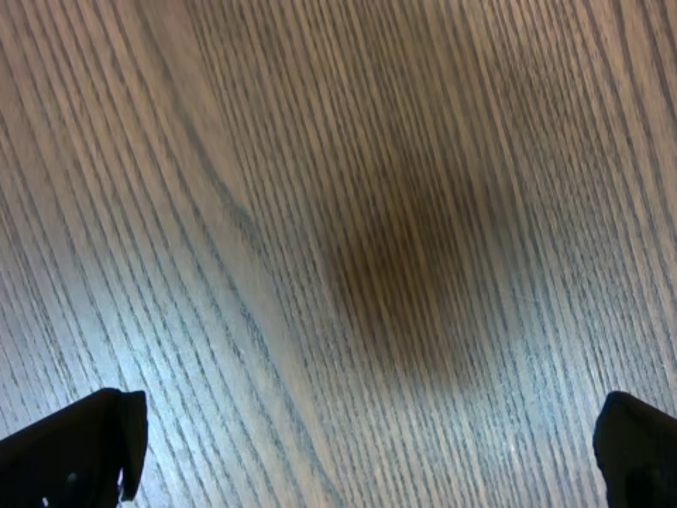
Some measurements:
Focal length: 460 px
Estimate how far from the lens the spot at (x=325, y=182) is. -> The spot at (x=325, y=182) has a depth from the camera of 15.4 centimeters.
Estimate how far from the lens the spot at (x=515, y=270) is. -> The spot at (x=515, y=270) has a depth from the camera of 15.2 centimeters.
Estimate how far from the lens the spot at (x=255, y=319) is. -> The spot at (x=255, y=319) has a depth from the camera of 16.1 centimeters.
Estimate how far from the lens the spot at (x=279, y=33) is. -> The spot at (x=279, y=33) has a depth from the camera of 15.2 centimeters.
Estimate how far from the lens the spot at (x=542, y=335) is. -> The spot at (x=542, y=335) has a depth from the camera of 15.3 centimeters.
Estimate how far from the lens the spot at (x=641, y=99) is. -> The spot at (x=641, y=99) has a depth from the camera of 14.4 centimeters.
